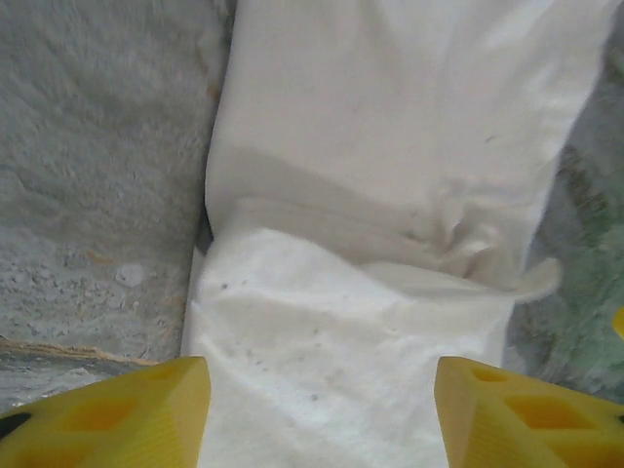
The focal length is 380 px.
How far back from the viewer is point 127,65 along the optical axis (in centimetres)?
14.0

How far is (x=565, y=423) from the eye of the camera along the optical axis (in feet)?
0.22

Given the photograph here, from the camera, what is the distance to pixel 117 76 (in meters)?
0.14

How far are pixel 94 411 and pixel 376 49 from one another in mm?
185

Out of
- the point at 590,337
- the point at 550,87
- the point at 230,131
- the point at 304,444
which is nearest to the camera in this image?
the point at 230,131

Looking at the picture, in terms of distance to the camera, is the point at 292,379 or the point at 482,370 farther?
the point at 292,379

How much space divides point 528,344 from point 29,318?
1.145 ft

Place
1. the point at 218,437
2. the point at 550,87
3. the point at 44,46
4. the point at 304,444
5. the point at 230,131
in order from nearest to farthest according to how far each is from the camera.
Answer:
1. the point at 44,46
2. the point at 230,131
3. the point at 218,437
4. the point at 304,444
5. the point at 550,87

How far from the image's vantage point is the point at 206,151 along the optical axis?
0.528ft

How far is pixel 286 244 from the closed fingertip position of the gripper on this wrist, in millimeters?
75

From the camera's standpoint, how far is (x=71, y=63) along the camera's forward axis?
0.432 feet

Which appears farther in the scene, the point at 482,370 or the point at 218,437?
the point at 218,437

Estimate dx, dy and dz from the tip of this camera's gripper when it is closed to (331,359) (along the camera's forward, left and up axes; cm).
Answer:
(10.6, -0.7, -3.0)

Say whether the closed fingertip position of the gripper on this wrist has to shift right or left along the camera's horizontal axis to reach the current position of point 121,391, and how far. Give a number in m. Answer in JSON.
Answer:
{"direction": "left", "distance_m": 0.039}

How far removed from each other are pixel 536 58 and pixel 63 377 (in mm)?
313

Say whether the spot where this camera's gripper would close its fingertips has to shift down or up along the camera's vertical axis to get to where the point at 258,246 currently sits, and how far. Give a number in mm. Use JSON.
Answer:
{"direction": "up", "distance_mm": 30}

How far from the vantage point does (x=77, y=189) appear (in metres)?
0.14

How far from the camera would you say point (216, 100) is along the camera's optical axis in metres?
0.16

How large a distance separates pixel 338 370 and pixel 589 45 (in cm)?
28.2

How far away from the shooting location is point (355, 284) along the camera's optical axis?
180mm

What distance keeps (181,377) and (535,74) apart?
276 millimetres

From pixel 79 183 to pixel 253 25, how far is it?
93 millimetres

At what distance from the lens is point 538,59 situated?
0.25 m

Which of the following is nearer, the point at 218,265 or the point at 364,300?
the point at 218,265

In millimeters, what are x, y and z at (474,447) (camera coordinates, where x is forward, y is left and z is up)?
(72, -30, -40)

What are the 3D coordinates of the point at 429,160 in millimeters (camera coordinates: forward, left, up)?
(221, -65, 43)

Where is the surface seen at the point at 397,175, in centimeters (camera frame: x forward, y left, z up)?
(21.3, -4.5, 3.3)
